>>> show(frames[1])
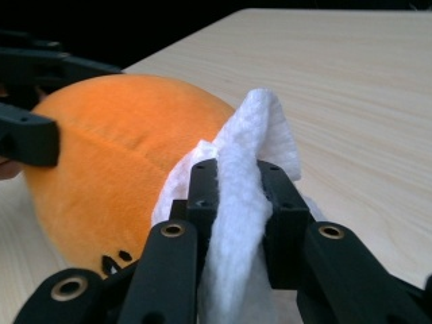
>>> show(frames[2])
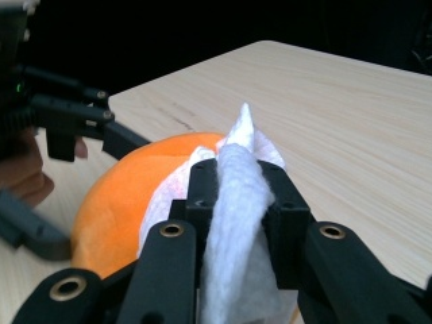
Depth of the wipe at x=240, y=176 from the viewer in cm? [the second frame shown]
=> 9 centimetres.
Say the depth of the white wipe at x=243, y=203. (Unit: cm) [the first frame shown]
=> 8 centimetres.
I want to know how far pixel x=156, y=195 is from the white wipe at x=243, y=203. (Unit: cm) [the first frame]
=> 4 centimetres.
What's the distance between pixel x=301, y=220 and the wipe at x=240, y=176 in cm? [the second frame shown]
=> 2 centimetres.
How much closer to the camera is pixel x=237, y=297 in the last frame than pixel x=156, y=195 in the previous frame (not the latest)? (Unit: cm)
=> 3 centimetres.
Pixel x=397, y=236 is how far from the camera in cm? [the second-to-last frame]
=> 17 centimetres.
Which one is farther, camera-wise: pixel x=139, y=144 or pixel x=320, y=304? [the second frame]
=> Pixel x=139, y=144.
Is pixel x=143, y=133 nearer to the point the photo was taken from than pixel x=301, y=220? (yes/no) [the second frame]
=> No.
